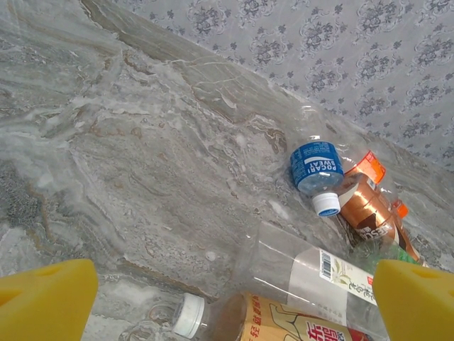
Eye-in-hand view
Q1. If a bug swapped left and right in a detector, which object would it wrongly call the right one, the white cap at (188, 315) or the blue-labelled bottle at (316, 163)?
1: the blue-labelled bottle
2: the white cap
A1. 2

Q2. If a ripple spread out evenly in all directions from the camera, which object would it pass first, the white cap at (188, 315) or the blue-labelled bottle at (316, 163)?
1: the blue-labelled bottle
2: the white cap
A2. 2

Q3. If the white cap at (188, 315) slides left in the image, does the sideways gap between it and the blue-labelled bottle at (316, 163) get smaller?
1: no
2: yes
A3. 1

